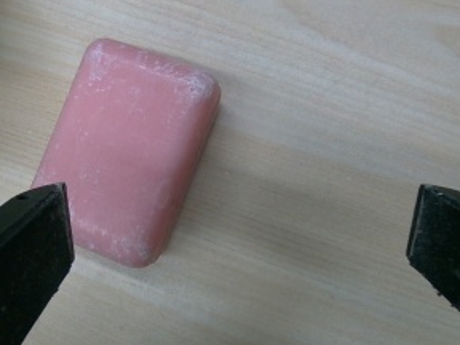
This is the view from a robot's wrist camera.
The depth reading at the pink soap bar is 12.4 centimeters.
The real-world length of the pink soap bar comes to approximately 7.4 centimeters.
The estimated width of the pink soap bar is 5.3 centimeters.
